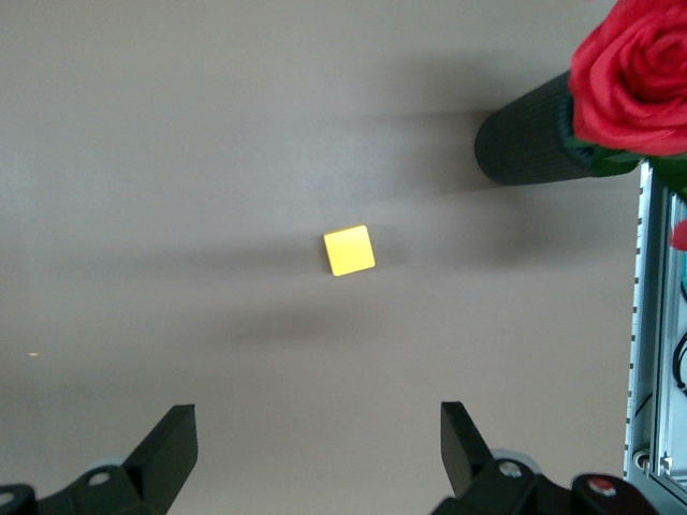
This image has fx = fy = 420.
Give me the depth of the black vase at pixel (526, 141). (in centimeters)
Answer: Around 39.2 centimeters.
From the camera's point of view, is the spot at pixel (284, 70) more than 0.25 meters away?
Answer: Yes
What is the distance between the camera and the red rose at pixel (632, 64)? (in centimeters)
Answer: The red rose at pixel (632, 64) sits about 25.5 centimeters away.
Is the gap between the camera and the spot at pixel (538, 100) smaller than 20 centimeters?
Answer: No
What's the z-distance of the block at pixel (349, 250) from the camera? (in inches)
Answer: Roughly 18.9 inches.
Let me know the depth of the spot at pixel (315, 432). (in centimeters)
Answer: Roughly 54.7 centimeters from the viewpoint.
